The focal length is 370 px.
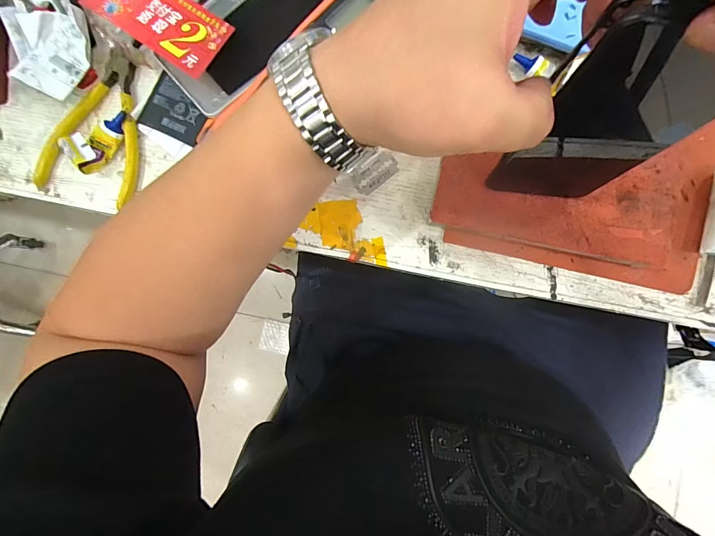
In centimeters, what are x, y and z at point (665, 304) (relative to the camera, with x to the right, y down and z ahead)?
(25.5, 3.0, 30.2)

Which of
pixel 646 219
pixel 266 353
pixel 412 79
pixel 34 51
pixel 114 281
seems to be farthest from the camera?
pixel 266 353

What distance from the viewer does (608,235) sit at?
0.275 m

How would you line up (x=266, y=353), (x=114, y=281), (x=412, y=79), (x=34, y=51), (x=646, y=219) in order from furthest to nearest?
(x=266, y=353) > (x=34, y=51) > (x=646, y=219) > (x=114, y=281) > (x=412, y=79)

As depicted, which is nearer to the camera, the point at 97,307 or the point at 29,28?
the point at 97,307

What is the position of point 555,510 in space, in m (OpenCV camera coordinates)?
(0.115, 0.141, 0.212)

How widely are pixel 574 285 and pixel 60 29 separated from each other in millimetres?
487

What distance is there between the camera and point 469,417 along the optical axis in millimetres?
280

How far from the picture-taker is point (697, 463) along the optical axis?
3.136ft

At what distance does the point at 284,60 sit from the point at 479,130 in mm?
96

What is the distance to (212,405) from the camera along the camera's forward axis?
102.1 centimetres

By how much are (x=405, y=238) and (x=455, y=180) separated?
0.062 meters

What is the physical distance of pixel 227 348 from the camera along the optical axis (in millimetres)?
1020

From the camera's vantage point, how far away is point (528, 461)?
0.764 feet

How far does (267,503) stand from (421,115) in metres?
0.307

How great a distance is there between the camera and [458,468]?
8.83 inches

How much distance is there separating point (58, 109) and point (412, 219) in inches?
13.25

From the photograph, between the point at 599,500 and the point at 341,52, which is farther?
the point at 599,500

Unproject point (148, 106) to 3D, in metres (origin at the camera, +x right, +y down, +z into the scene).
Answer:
(-0.185, -0.142, 0.323)

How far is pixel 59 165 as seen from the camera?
32.1 centimetres

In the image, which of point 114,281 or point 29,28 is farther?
point 29,28

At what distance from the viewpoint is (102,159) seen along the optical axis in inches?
12.70

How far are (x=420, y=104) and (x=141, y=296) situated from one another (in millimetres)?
186
